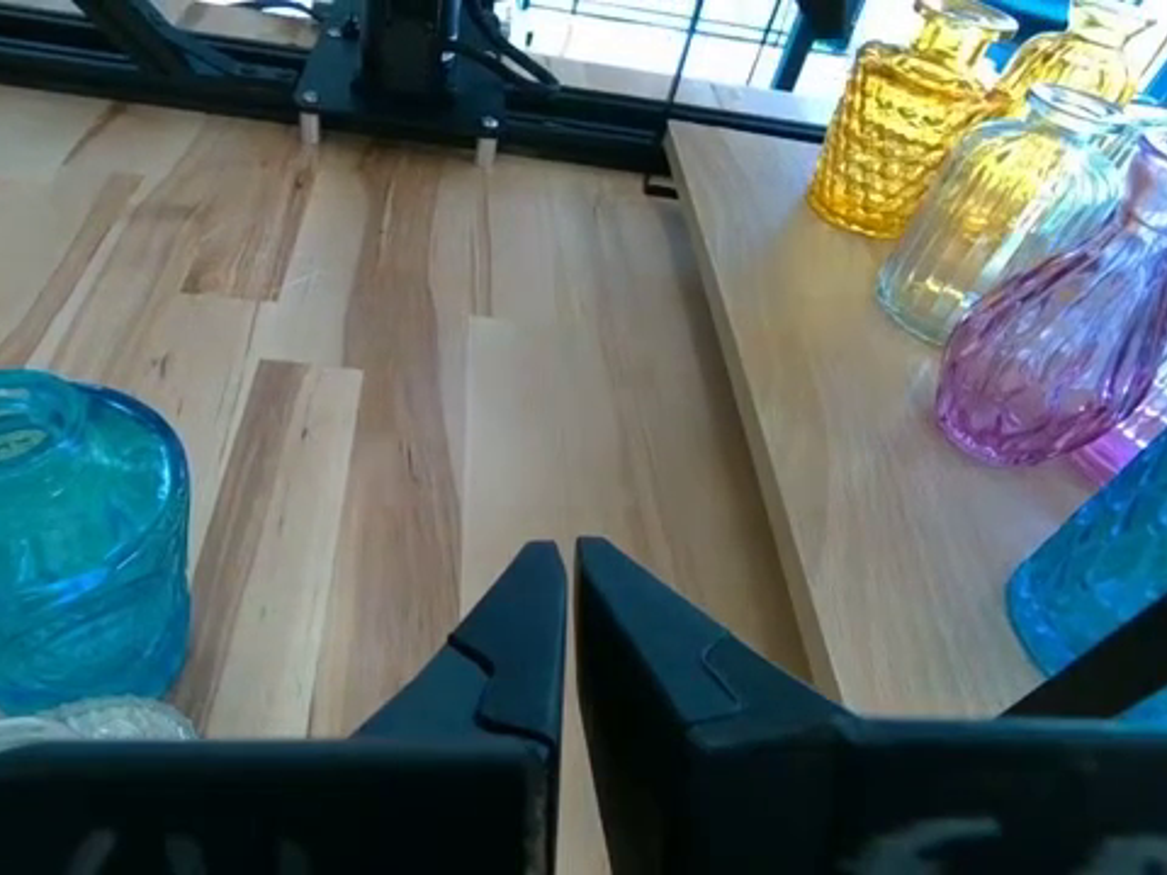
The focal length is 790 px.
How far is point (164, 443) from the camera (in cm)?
19.6
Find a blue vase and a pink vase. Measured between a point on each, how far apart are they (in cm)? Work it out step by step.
Blue vase: pixel (20, 501), depth ≈ 17.0 cm
Pink vase: pixel (1051, 356), depth ≈ 25.7 cm
Gap in the image plane ≈ 28.8 cm
Depth gap = 25.7 − 17.0 = 8.7 cm
Straight-line distance = √(gap in the image plane² + depth gap²) = √(28.8² + 8.7²) = 30.1 cm
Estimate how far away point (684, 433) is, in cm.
34.4
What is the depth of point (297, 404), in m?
0.322
